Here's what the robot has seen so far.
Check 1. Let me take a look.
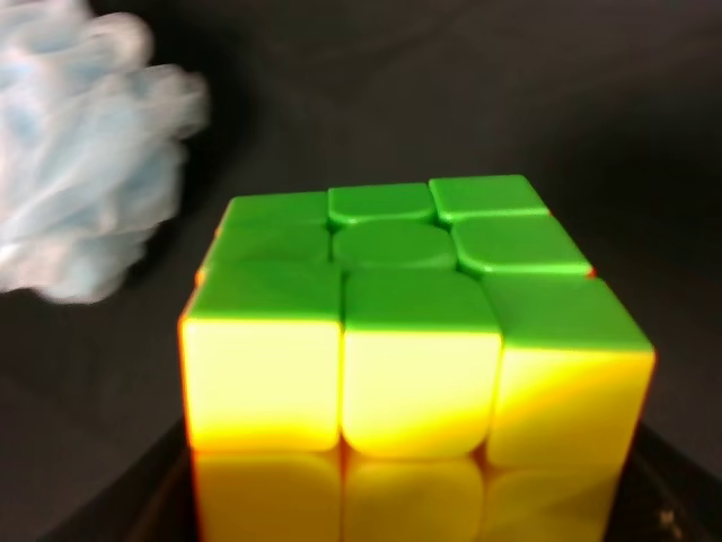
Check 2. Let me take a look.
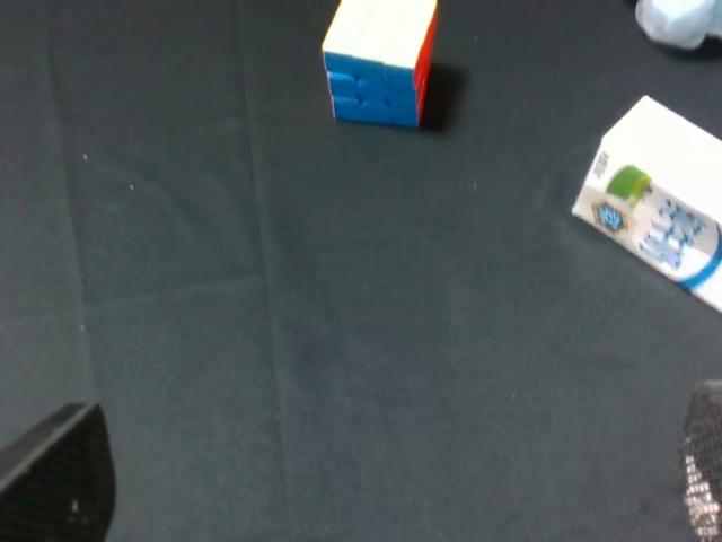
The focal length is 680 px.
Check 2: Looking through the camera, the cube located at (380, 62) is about 40 centimetres away.
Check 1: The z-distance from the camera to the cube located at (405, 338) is 7 centimetres.
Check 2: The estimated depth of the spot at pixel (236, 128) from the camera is 44 centimetres.
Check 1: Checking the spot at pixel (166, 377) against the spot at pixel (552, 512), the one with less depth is the spot at pixel (552, 512).
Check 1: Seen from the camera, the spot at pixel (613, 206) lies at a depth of 31 centimetres.
